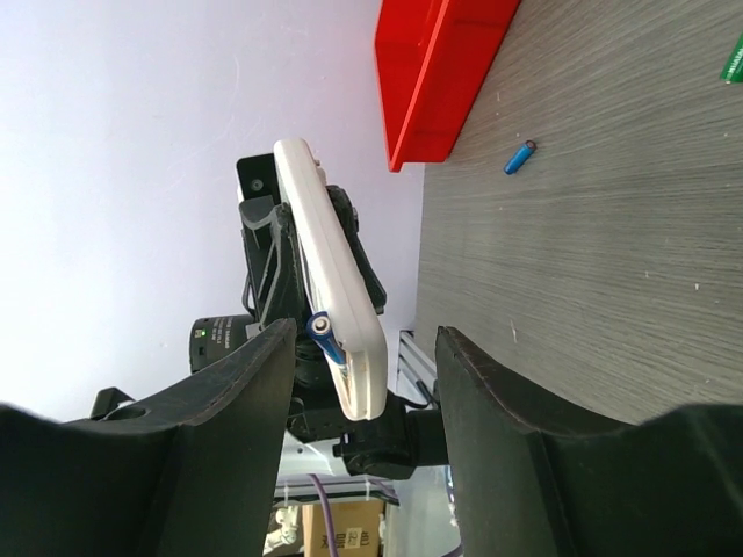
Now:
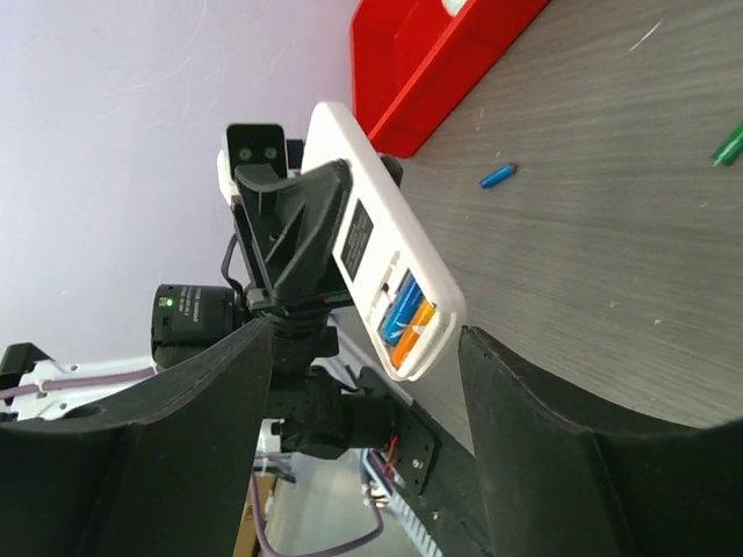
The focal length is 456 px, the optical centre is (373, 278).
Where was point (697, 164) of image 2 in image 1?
[710, 88]
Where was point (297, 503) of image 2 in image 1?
[403, 525]
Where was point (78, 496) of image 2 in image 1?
on the gripper
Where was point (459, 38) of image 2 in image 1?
[450, 29]
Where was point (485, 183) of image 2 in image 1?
[509, 169]
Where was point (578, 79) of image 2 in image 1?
[577, 32]
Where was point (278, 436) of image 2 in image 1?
[340, 458]
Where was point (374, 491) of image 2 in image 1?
hidden
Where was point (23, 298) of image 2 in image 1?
[134, 354]
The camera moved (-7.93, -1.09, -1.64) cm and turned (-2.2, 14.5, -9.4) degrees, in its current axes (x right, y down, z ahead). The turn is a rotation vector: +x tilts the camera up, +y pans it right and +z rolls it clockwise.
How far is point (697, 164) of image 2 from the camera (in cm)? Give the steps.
Match in image 1: (710, 88)
Lens distortion: small
With the camera's turn undone = (710, 88) rotated by (2.2, -14.5, 9.4) degrees = (583, 137)
Disparity in x = 583 - 697 = -114 px
Pixels from centre = 583 - 373 = 210 px
Depth = (focal length * move right - pixels from centre * move ahead) / disparity = (456 * (-7.93) - 210 * (-1.64)) / (-114) = (-3616.08 - (-344.4)) / (-114) = -3271.68 / (-114) = 28.7 cm
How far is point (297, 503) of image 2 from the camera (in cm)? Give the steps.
Match in image 1: (403, 525)
Lens distortion: small
With the camera's turn undone = (403, 525) rotated by (2.2, -14.5, 9.4) degrees = (248, 501)
Disparity in x = 248 - 297 = -49 px
Pixels from centre = 248 - 373 = -125 px
Depth = (focal length * move right - pixels from centre * move ahead) / disparity = (456 * (-7.93) - (-125) * (-1.64)) / (-49) = (-3616.08 - 205) / (-49) = -3821.08 / (-49) = 78.0 cm
